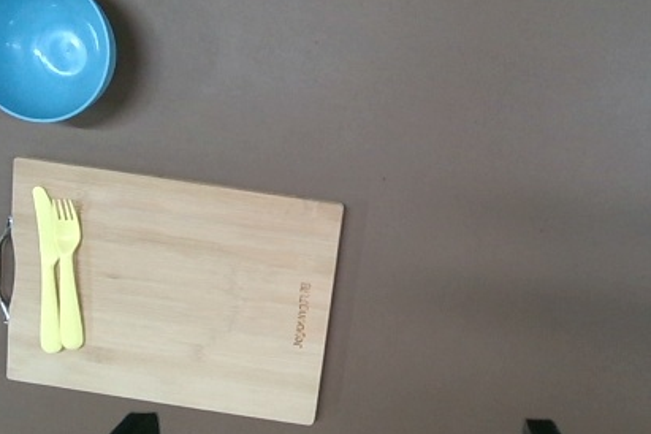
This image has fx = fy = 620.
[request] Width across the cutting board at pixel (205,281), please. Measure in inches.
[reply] 12.8 inches
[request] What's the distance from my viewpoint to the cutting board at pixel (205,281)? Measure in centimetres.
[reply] 62.1 centimetres
